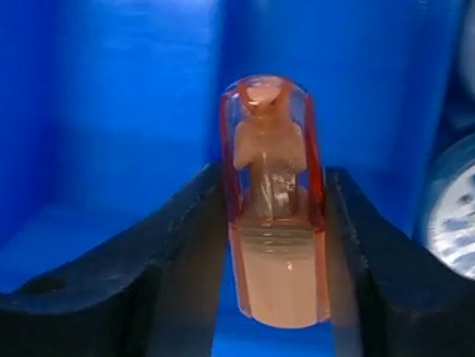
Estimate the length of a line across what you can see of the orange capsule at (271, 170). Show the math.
Physical size ≈ 6.4 cm
Endpoints: (265, 75), (283, 327)
Size in pixels = √((283 − 265)² + (327 − 75)²) = 253 px
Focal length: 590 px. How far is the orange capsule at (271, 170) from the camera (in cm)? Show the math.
Depth = focal length × physical size / size in pixels = 590 × 6.4 / 253 = 14.9 cm
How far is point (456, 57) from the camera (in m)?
0.211
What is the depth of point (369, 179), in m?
0.273
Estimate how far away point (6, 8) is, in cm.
22.3
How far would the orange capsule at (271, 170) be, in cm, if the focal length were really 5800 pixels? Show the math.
Depth = focal length × physical size / size in pixels = 5800 × 6.4 / 253 = 146.7 cm
